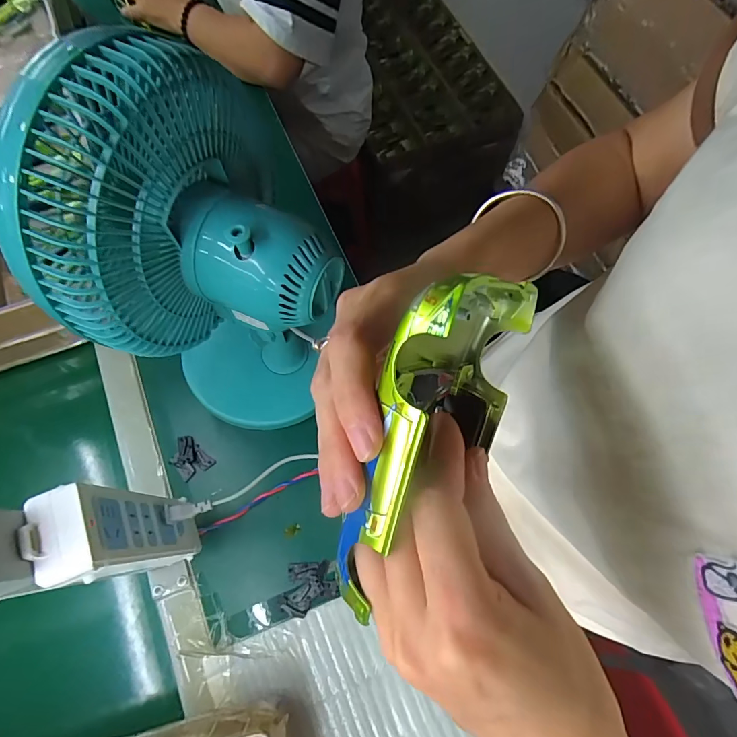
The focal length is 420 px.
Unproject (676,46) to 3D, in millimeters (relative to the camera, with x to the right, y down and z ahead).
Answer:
(274, -287, 413)

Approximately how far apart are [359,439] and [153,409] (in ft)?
1.427

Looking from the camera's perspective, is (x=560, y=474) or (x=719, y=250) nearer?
(x=719, y=250)

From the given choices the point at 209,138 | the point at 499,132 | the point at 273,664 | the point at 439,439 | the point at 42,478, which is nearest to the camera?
the point at 439,439

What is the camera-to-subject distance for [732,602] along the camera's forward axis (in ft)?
0.520

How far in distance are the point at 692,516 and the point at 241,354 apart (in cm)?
42.9

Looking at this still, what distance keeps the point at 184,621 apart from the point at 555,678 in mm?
419

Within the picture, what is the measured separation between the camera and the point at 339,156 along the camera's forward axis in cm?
97.4

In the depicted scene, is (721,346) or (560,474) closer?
(721,346)

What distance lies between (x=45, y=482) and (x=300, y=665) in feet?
1.195

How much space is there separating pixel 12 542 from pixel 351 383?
0.745 feet

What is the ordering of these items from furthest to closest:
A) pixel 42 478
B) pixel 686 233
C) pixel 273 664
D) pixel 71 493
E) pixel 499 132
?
pixel 499 132 → pixel 42 478 → pixel 273 664 → pixel 71 493 → pixel 686 233

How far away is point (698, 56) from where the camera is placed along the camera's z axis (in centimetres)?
40.0

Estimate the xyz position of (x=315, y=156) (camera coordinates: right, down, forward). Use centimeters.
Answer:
(-12.2, -46.3, 95.6)

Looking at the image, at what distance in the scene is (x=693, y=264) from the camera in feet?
0.574

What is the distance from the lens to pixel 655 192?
287 millimetres

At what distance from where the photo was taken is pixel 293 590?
0.427 meters

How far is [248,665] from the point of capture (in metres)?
0.402

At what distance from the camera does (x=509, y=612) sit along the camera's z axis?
0.399 feet

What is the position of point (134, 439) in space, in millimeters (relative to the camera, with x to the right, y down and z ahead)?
(-270, 83, 469)

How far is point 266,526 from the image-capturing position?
44.9 centimetres

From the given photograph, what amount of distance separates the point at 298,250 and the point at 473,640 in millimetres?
256

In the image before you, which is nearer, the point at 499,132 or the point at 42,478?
the point at 42,478
